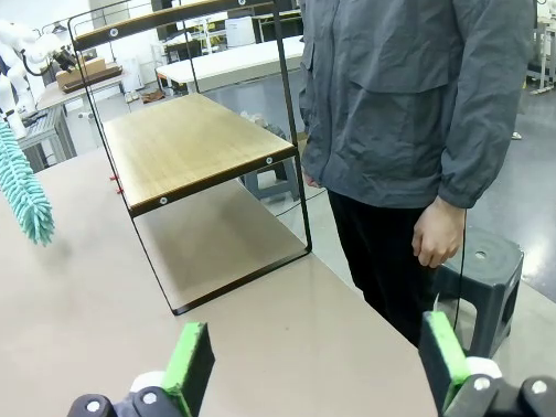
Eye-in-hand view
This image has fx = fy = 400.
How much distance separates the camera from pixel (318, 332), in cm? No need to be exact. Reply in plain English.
The camera sees pixel (318, 332) at a depth of 43 cm.
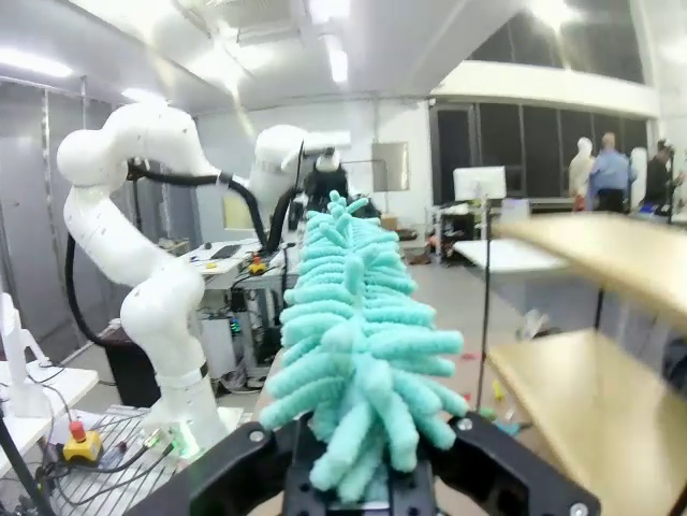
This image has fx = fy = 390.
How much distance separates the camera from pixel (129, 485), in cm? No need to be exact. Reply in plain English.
The camera sees pixel (129, 485) at a depth of 63 cm.
